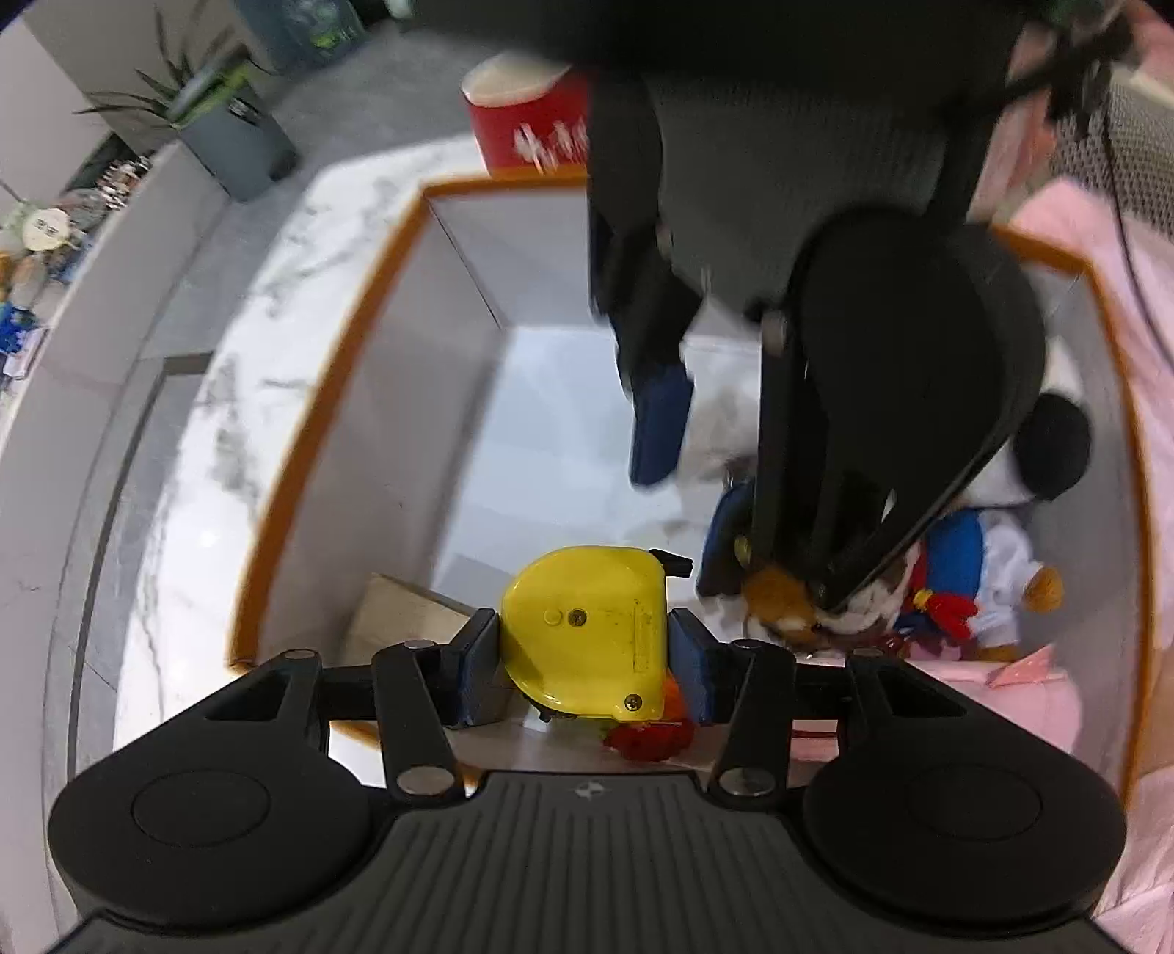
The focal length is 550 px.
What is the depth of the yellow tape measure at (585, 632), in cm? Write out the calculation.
Actual size ≈ 4.4 cm
Edges: (577, 547), (594, 719)
Size in the image = √((594 − 577)² + (719 − 547)²) = 173 px
Distance from the camera = focal length × actual size / size in the image = 550 × 4.4 / 173 = 14.0 cm
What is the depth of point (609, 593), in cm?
13.4
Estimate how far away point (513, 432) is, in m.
0.262
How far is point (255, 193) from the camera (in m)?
1.237
